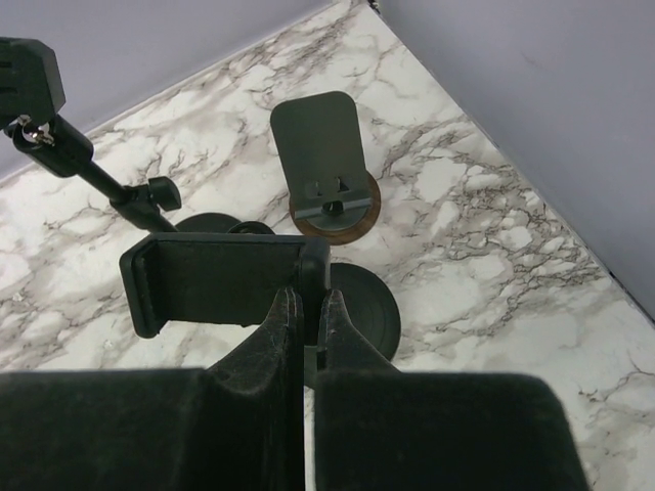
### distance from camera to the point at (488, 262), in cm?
It's 38.1 centimetres away.

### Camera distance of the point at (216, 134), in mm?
I'd say 459 millimetres.

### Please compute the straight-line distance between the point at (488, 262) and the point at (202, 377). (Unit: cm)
Best guess: 38.1 centimetres.

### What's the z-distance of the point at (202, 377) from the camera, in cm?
About 3.6 centimetres from the camera.

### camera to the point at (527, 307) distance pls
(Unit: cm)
Close to 36.5 centimetres.

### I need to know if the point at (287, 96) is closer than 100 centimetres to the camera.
yes

